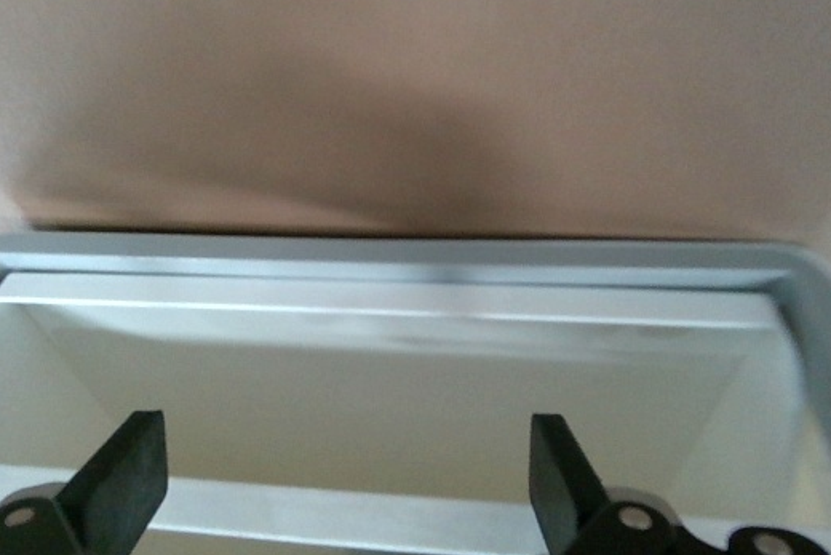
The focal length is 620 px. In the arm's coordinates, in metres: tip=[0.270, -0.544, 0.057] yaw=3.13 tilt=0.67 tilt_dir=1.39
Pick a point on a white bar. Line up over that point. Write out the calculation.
White bar: pixel (350, 512)
Spot straight below the gripper: (370, 321)
Offset right in the image: about 0.005 m, ignoring height (the point only appears left of the landing spot because of the viewpoint)
Offset up in the image: about 0.008 m, ignoring height (the point only appears below the landing spot because of the viewpoint)
Image right, in the arm's axes = (cos(yaw), sin(yaw)) = (cos(3.13), sin(3.13)) = (-1.000, 0.012)
Image up, in the arm's axes = (-sin(yaw), cos(yaw)) = (-0.012, -1.000)
Move = offset right * image right + offset up * image up = 0.005 * (-1.000, 0.012) + 0.008 * (-0.012, -1.000) = (-0.005, -0.008) m
New position = tip + move = (0.270, -0.544) + (-0.005, -0.008) = (0.265, -0.552) m
Length of the move = sqrt((-0.005)^2 + (-0.008)^2) = 0.009 m
Already lined up (within 0.02 m)? 0.009 < 0.02, so yes
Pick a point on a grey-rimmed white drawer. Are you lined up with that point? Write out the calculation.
Grey-rimmed white drawer: pixel (350, 258)
Spot straight below the gripper: (370, 321)
Offset right in the image: about -0.007 m
Offset up in the image: about 0.013 m
Image right, in the arm's axes = (cos(yaw), sin(yaw)) = (cos(3.13), sin(3.13)) = (-1.000, 0.012)
Image up, in the arm's axes = (-sin(yaw), cos(yaw)) = (-0.012, -1.000)
Move = offset right * image right + offset up * image up = -0.007 * (-1.000, 0.012) + 0.013 * (-0.012, -1.000) = (0.007, -0.013) m
New position = tip + move = (0.270, -0.544) + (0.007, -0.013) = (0.277, -0.557) m
Length of the move = sqrt(0.007^2 + (-0.013)^2) = 0.015 m
Lined up (within 0.02 m)? 0.015 < 0.02, so yes
